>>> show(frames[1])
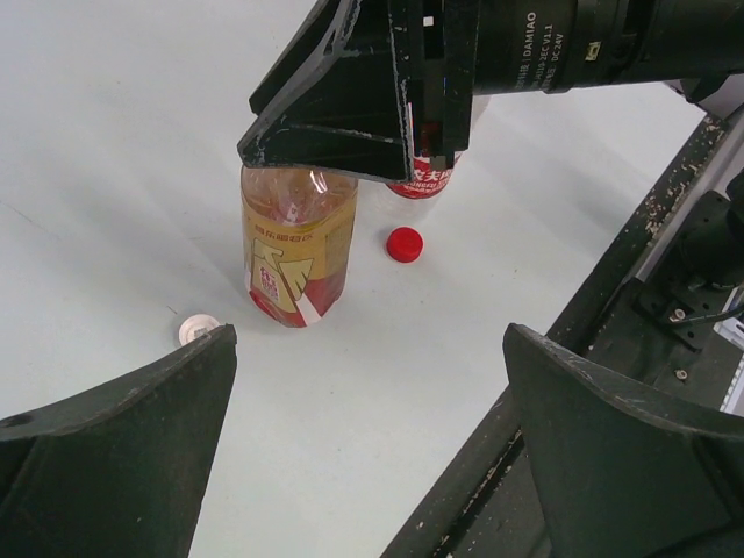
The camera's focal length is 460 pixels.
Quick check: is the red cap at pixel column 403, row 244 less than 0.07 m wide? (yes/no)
Yes.
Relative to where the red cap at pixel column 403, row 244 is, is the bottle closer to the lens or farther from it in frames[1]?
closer
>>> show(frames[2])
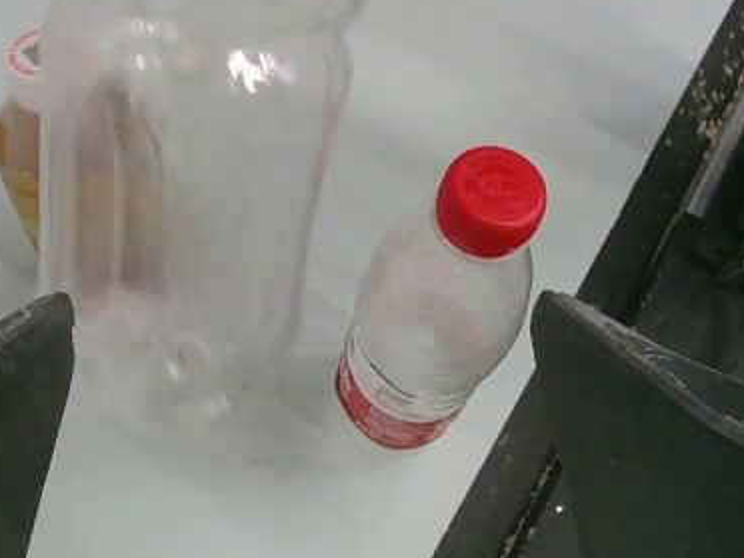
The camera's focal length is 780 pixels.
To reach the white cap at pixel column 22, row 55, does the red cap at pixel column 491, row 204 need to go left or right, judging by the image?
left
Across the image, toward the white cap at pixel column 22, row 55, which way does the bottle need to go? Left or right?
left
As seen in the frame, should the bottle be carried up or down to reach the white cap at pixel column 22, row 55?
up
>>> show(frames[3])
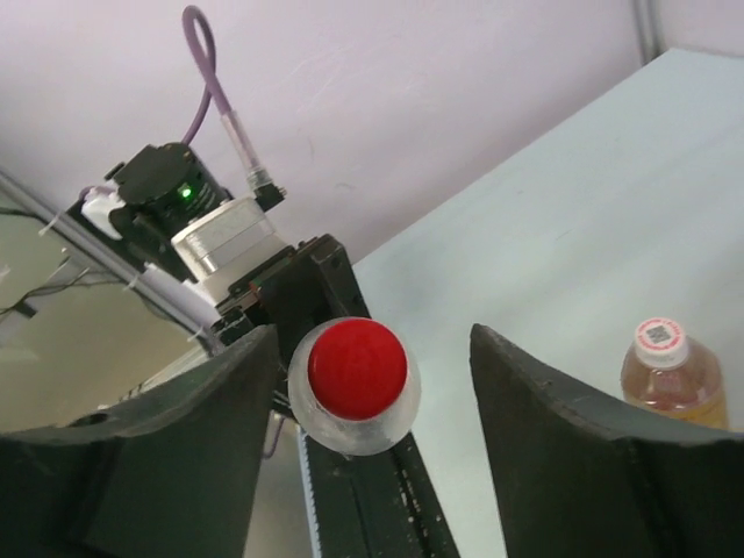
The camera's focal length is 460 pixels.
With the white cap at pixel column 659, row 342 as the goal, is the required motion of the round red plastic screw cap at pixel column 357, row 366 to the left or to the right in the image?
right
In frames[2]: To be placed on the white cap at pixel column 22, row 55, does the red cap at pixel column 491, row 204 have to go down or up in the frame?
up
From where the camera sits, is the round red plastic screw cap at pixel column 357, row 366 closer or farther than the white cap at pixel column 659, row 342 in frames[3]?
closer
